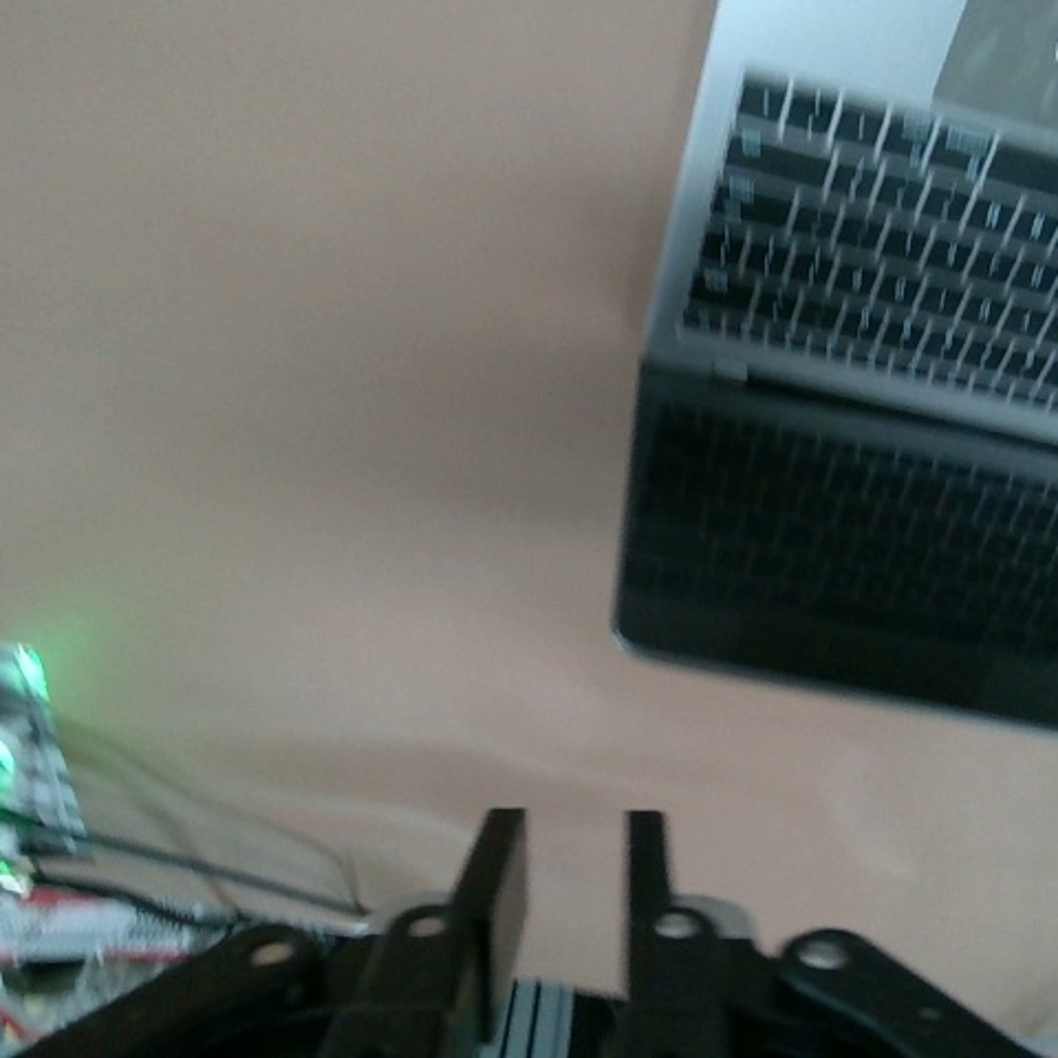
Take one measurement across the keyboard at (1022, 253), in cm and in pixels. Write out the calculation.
True size ≈ 10.1 cm
Edge pixels: (989, 398), (1045, 155)
Apparent size = sqrt((1045 - 989)^2 + (398 - 155)^2) = 249 px
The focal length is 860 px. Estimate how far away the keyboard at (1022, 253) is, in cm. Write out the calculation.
Depth = focal length * true size / apparent size = 860 * 10.1 / 249 = 34.9 cm
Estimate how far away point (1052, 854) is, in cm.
57.0
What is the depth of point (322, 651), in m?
0.50
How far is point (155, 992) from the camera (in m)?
0.10
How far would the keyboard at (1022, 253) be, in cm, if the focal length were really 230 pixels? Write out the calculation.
Depth = focal length * true size / apparent size = 230 * 10.1 / 249 = 9.3 cm
